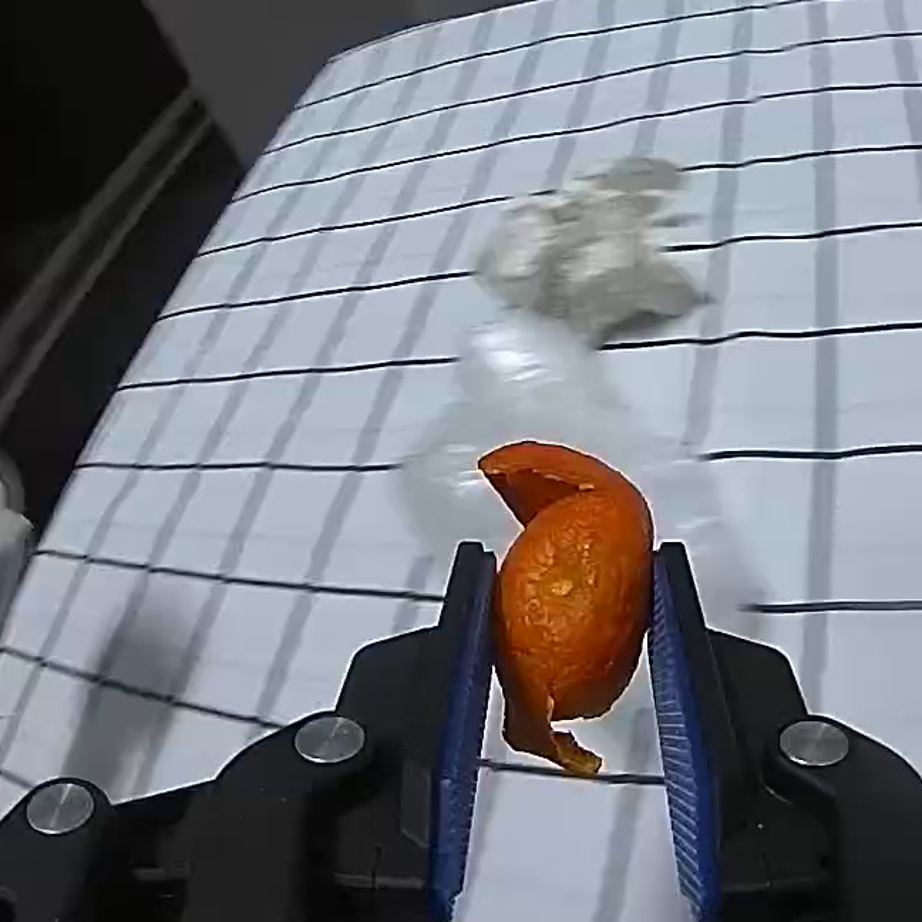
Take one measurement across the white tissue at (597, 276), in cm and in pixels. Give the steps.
Real span ~ 5.0 cm
Edges: (566, 184), (615, 327)
Span in the image = sqrt((615 - 566)**2 + (327 - 184)**2) = 151 px
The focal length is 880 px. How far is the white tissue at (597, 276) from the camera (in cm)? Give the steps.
Depth = focal length * real span / span in the image = 880 * 5.0 / 151 = 29.1 cm
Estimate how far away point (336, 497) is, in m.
0.287
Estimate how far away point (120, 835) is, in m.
0.064
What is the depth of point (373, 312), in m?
0.351
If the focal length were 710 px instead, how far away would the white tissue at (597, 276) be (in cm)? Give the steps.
Depth = focal length * real span / span in the image = 710 * 5.0 / 151 = 23.5 cm
